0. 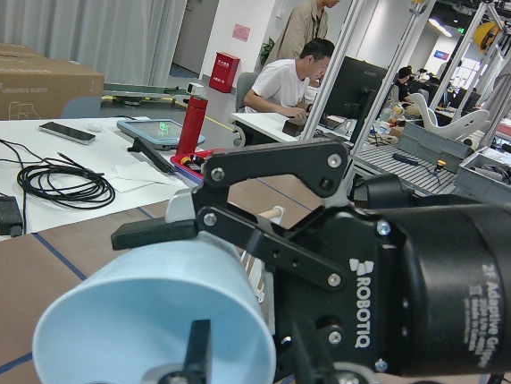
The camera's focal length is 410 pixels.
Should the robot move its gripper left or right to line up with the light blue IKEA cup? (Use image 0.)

Left.

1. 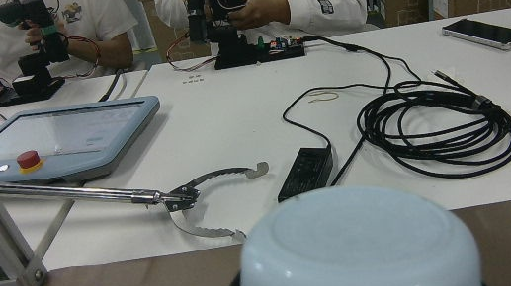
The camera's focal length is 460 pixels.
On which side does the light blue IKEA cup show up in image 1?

Right.

